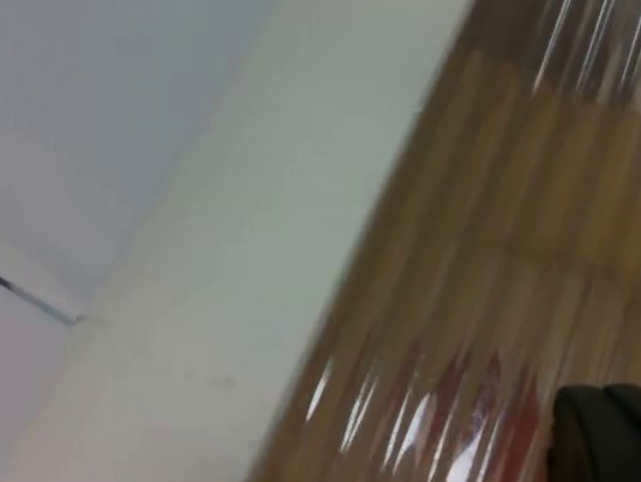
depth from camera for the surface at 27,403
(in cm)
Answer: 40.6 cm
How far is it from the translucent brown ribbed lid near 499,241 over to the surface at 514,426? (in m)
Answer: 0.099 m
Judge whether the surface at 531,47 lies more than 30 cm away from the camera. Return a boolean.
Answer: true
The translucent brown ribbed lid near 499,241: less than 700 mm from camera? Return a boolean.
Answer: true
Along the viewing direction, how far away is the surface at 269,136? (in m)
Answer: 0.464 m
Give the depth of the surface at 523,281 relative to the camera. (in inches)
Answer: 14.8 in
